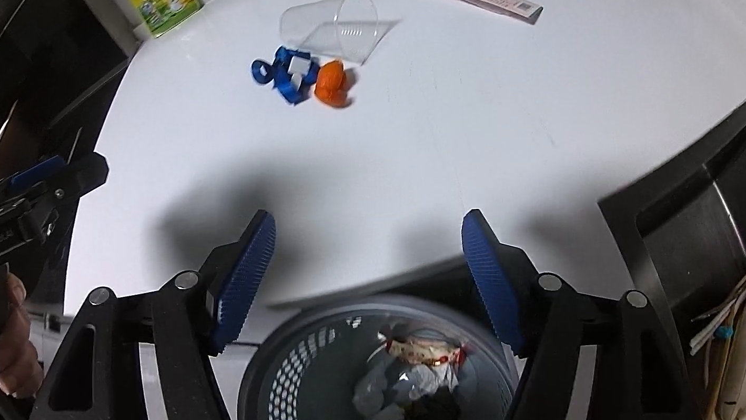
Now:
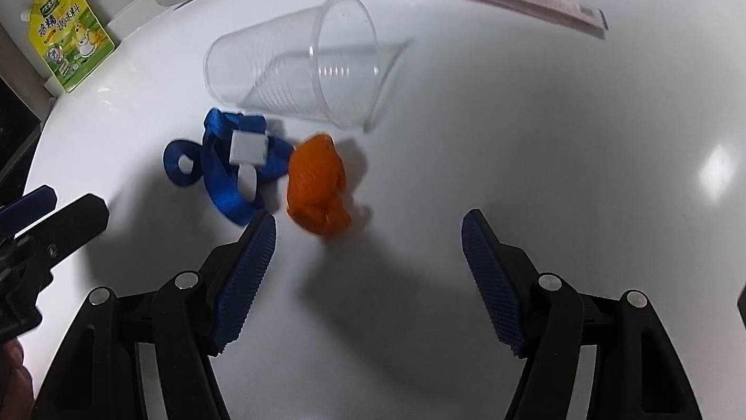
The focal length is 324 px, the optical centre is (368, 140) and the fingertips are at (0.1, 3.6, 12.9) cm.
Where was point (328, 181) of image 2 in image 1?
[336, 81]
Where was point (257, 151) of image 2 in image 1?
[304, 68]
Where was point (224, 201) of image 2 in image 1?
[283, 89]
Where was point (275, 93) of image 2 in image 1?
[319, 41]
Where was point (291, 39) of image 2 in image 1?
[330, 13]
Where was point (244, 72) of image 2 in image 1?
[303, 29]
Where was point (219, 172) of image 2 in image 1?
[282, 75]
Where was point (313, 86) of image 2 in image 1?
[337, 39]
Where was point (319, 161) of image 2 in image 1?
[333, 72]
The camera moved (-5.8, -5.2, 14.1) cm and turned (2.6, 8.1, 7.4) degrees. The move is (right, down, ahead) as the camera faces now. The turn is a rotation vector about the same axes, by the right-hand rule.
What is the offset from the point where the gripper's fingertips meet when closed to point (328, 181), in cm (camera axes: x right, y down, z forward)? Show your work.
Same point in image 1: (336, 81)
Lens distortion: small
Corrected for the turn = (336, 81) rotated by (-2.6, -8.1, -7.4) degrees = (283, 102)
Shift in y = 102 - 181 = -79 px
Pixels from centre = 102 - 140 = -38 px
Depth = (focal length × move down - pixels from centre × move ahead) / shift = (324 × (-5.2) - (-38) × 14.1) / (-79) = (-1684.8 - (-535.8)) / (-79) = -1149 / (-79) = 14.5 cm
Right of the camera = (x - centre x) × depth / focal length = (328 - 368) × 14.5 / 324 = -1.8 cm
Down from the camera = (y - centre y) × depth / focal length = (181 - 140) × 14.5 / 324 = 1.8 cm
Offset = (right, down, depth) - fingertips = (-1.8, 1.8, 14.5) - (0.1, 3.6, 12.9) = (-1.9, -1.8, 1.6) cm
Between the fingers? no
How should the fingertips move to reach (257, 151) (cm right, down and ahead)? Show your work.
Same point in image 1: (304, 68)
Lens distortion: too large to triangulate
Depth by eye ≈ 16.1 cm
Right of the camera ≈ -5.8 cm
Down from the camera ≈ 0.6 cm
Offset = (right, down, depth) - fingertips = (-5.8, 0.6, 16.1) - (0.1, 3.6, 12.9) = (-5.9, -3.0, 3.2) cm
Between the fingers? no
